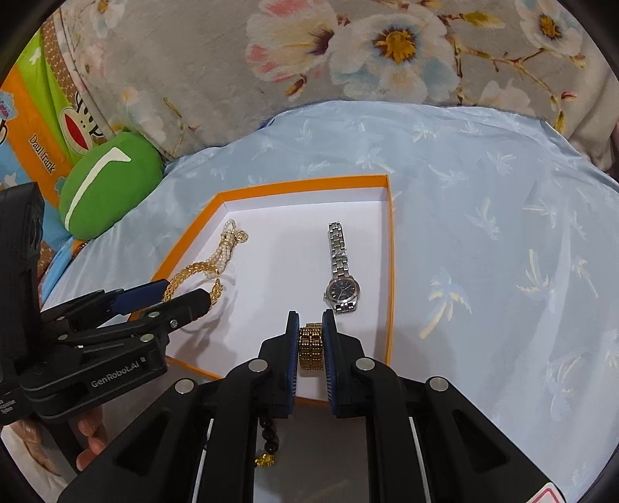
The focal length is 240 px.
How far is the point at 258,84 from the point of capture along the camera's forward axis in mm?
358

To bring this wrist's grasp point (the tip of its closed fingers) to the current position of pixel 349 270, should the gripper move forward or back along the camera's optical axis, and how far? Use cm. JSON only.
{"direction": "forward", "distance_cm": 5.8}

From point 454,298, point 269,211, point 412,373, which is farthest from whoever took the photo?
point 269,211

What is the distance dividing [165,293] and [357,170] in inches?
10.14

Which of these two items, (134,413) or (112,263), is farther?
(112,263)

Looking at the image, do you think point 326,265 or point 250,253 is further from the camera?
point 250,253

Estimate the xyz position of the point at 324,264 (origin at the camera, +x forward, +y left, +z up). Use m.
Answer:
(0.199, -0.011, -0.004)

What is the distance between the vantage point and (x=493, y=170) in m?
0.208

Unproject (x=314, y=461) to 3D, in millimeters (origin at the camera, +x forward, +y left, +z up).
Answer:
(98, -2, -111)

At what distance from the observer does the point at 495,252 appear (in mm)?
159

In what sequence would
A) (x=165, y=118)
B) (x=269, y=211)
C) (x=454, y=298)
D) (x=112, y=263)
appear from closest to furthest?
1. (x=454, y=298)
2. (x=269, y=211)
3. (x=112, y=263)
4. (x=165, y=118)

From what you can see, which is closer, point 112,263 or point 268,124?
point 112,263

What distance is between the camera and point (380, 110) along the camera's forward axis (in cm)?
31.8

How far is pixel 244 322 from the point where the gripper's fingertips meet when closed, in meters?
0.072

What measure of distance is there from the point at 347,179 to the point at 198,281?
18.1cm

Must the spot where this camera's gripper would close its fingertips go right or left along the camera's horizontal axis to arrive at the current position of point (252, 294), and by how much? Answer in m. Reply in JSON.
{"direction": "left", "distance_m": 0.050}

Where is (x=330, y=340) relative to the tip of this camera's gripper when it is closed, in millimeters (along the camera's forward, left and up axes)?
(-35, -7, 4)

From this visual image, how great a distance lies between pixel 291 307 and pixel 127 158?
0.613 meters

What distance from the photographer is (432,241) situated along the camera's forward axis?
18.7cm

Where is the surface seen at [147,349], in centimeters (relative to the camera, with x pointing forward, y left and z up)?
(8.4, 7.3, -4.0)

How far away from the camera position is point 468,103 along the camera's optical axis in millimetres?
291

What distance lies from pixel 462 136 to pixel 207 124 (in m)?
0.499

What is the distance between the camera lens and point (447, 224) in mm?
195

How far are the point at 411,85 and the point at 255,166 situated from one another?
303mm

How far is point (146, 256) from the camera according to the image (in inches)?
11.30

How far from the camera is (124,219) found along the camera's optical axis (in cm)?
42.0

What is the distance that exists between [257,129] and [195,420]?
1.714 feet
